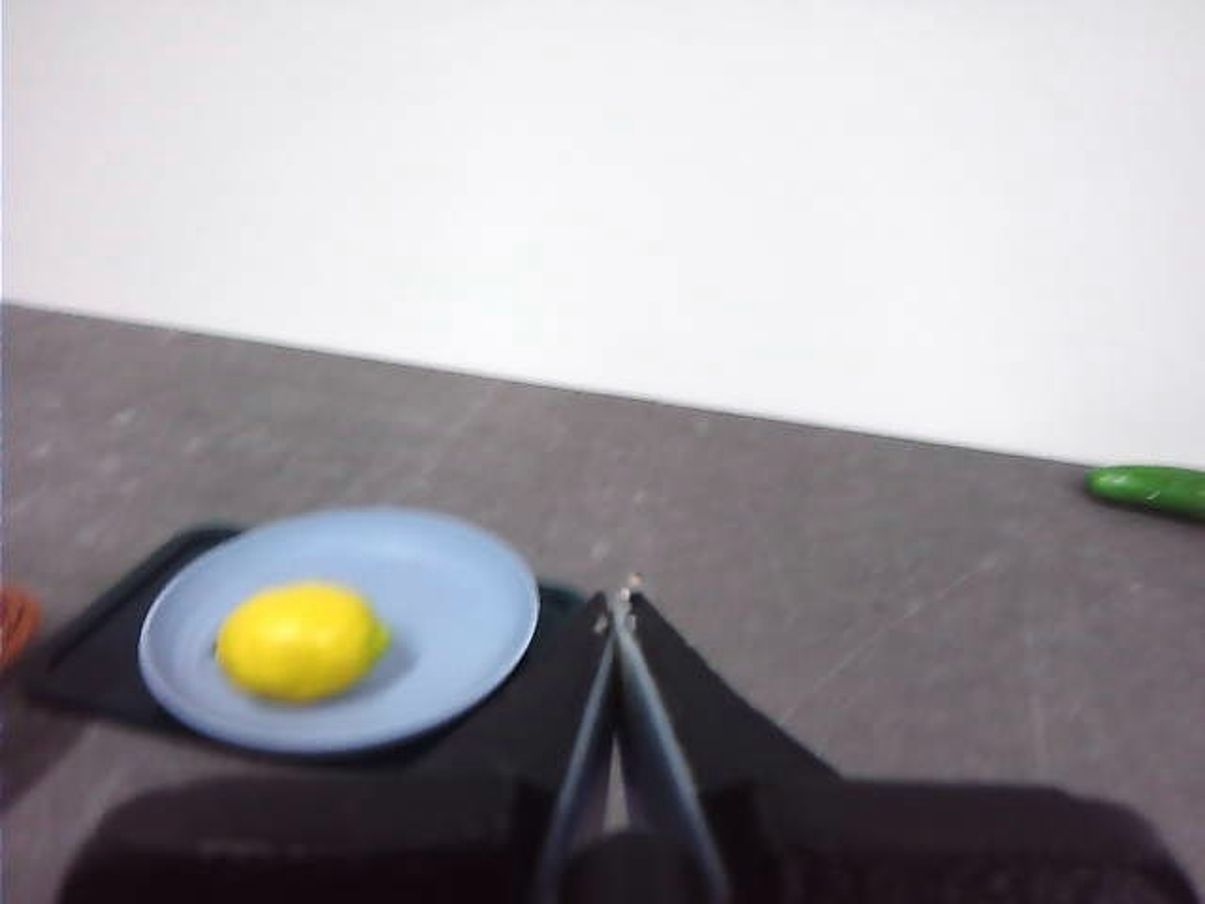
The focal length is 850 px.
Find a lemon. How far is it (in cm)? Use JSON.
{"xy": [302, 641], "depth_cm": 40.3}
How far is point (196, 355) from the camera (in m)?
0.821
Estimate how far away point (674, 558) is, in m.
0.593
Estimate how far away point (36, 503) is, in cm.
57.7
